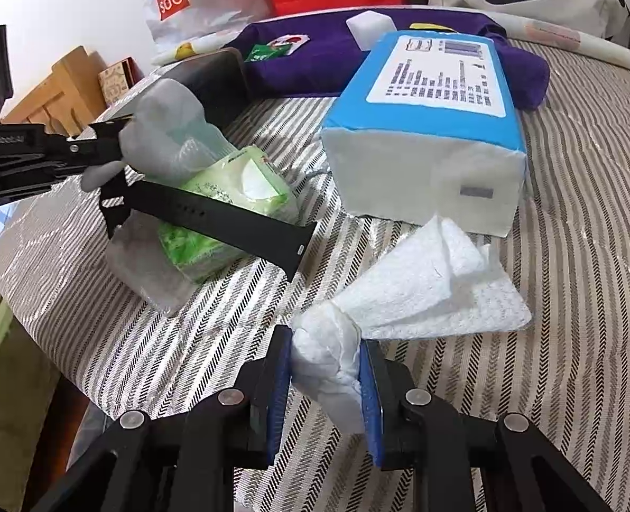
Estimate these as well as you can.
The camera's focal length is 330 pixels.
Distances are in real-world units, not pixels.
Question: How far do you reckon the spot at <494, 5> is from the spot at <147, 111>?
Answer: roughly 459 mm

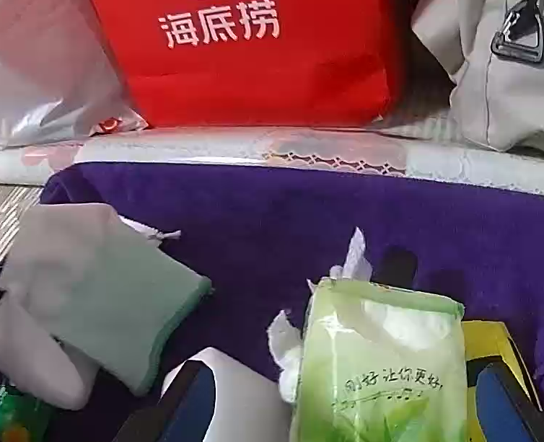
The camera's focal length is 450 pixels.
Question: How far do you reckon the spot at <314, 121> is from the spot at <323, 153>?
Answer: roughly 77 mm

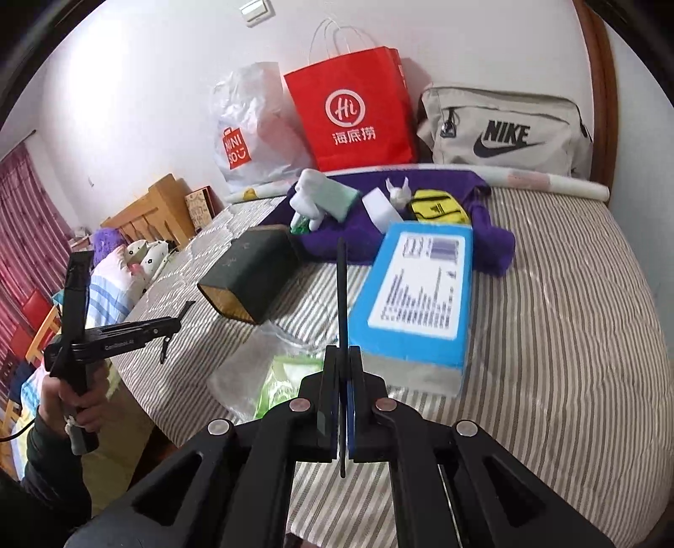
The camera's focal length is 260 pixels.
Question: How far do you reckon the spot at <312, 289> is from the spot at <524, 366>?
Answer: roughly 249 mm

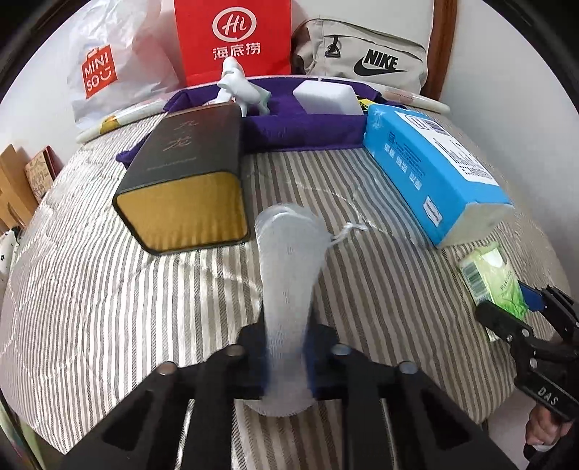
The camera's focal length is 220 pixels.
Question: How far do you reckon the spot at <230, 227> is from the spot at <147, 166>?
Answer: roughly 66 mm

